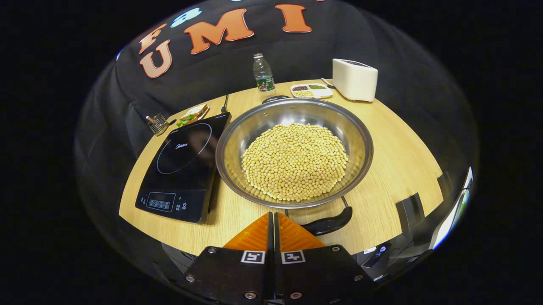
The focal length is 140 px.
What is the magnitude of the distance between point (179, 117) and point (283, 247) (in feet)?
2.60

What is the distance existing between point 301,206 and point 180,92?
92.5cm

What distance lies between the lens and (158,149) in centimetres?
41.7

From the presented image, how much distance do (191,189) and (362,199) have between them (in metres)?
0.28

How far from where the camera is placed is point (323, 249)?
63 mm

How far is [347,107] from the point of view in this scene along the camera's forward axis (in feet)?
1.20

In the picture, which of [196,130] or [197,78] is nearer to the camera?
[196,130]

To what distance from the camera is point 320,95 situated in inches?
16.63

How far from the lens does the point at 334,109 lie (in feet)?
0.78

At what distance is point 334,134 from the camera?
24.8 centimetres

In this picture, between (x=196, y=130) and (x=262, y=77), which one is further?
(x=262, y=77)

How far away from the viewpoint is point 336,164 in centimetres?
20.9

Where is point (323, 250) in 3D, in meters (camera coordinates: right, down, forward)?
(0.032, 0.068, 0.062)

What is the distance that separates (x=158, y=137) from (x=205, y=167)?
0.55 metres

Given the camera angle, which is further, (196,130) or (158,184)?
(196,130)

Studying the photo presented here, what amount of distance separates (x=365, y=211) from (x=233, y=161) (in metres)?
0.24

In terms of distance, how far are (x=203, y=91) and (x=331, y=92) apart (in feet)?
2.30

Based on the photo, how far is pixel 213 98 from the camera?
70.9 centimetres

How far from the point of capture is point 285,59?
564 mm

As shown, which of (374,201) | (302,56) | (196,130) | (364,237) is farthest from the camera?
(302,56)

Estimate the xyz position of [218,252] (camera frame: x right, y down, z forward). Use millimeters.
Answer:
(-34, 69, 60)

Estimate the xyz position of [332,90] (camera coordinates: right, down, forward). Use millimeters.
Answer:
(260, -320, 476)

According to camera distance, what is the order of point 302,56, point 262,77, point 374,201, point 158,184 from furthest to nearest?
1. point 302,56
2. point 262,77
3. point 158,184
4. point 374,201
